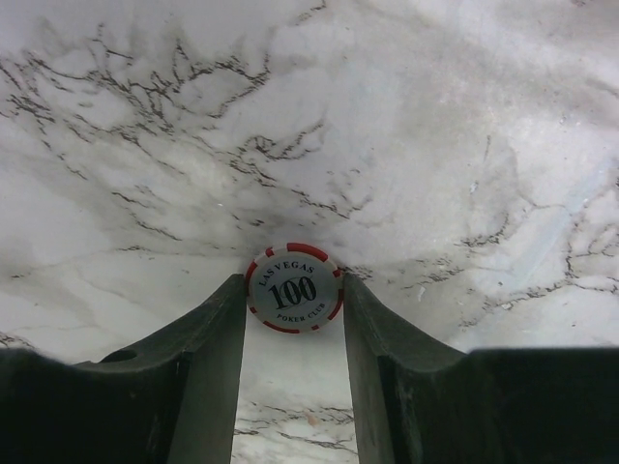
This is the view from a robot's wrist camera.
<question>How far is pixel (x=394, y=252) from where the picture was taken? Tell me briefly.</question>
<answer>Pixel (x=394, y=252) lies at roughly 147 mm from the camera.</answer>
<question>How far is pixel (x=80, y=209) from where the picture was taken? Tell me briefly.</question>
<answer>Pixel (x=80, y=209) lies at roughly 143 mm from the camera.</answer>
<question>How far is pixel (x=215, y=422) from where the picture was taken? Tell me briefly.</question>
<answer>Pixel (x=215, y=422) lies at roughly 87 mm from the camera.</answer>
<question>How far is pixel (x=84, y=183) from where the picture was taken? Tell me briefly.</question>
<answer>Pixel (x=84, y=183) lies at roughly 139 mm from the camera.</answer>
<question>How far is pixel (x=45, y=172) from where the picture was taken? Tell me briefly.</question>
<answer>Pixel (x=45, y=172) lies at roughly 138 mm from the camera.</answer>
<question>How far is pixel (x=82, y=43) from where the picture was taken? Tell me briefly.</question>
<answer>Pixel (x=82, y=43) lies at roughly 121 mm from the camera.</answer>
